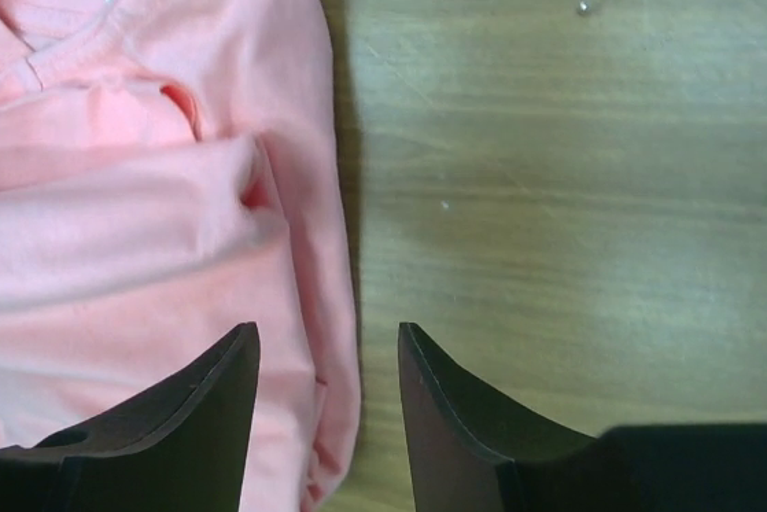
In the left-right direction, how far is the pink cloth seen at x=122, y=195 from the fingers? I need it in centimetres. Best guess: 7.1 cm left.
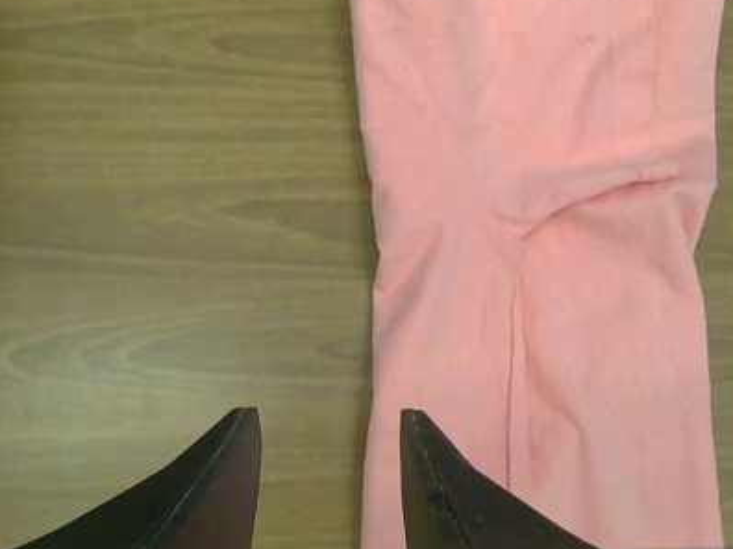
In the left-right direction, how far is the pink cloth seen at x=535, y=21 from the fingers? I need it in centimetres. Best guess: 10.5 cm right.
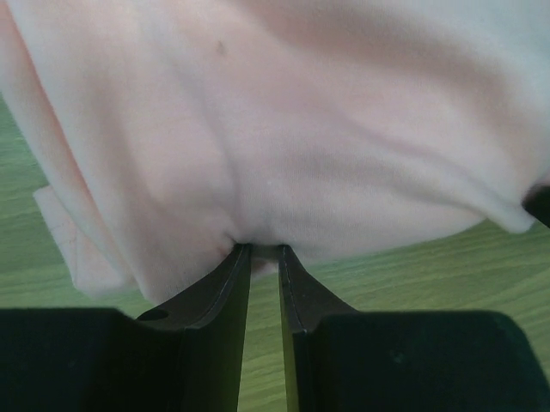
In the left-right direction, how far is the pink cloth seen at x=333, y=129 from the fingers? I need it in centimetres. Best guess: 2.8 cm right.
